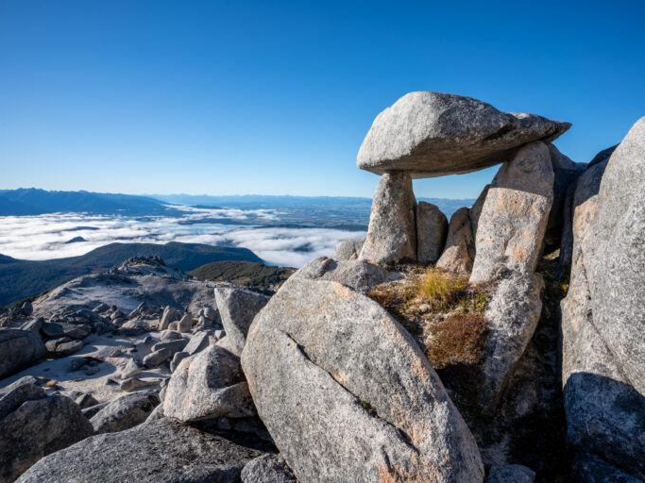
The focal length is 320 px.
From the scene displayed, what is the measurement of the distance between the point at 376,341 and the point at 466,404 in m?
3.65

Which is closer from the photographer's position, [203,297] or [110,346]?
[110,346]

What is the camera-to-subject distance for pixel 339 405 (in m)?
6.17

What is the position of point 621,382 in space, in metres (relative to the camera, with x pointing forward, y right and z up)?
(7.15, 6.87, -3.24)

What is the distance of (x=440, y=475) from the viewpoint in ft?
16.4

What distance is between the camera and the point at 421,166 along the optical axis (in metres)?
14.2

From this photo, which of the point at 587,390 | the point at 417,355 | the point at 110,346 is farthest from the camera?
the point at 110,346

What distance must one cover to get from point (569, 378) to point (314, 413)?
6.76 metres

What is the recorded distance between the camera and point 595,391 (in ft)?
24.5

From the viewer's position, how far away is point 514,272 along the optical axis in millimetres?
10587

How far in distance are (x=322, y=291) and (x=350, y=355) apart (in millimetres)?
1835

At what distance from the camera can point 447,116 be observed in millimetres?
11015

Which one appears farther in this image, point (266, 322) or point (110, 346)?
point (110, 346)

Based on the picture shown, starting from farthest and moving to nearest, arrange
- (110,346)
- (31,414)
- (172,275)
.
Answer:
(172,275), (110,346), (31,414)

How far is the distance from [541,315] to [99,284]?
56.5 metres

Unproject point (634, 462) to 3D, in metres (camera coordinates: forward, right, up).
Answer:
(6.63, 6.64, -4.71)

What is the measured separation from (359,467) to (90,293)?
1940 inches

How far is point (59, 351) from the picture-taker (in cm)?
1934

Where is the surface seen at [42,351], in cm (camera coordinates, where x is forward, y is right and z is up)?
(1885, -1582, -623)

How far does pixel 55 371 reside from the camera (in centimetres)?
1744

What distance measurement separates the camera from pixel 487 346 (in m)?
8.65

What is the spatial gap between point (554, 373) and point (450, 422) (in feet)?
19.0

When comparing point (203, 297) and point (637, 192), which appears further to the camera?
point (203, 297)
